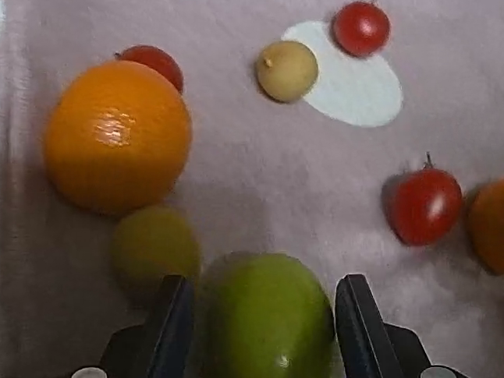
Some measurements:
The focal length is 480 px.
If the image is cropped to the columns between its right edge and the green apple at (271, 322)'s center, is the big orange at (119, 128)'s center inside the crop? No
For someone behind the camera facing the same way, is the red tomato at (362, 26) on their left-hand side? No
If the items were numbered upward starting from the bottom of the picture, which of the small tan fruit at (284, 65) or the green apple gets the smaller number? The green apple
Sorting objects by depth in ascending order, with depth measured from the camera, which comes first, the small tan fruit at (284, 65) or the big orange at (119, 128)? The big orange
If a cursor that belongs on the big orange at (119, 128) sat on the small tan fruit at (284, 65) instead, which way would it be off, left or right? Right
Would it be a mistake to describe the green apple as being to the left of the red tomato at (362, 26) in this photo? No
